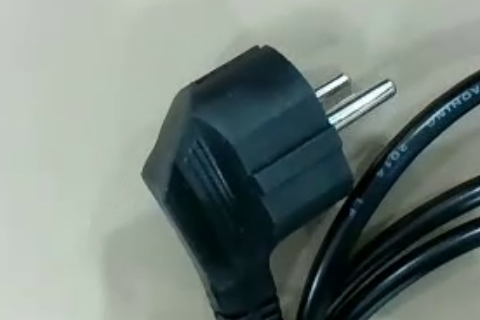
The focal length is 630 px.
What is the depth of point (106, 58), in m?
0.15
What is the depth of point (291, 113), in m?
0.12
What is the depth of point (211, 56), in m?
0.15
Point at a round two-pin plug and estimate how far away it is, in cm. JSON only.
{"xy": [254, 160], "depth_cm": 12.0}
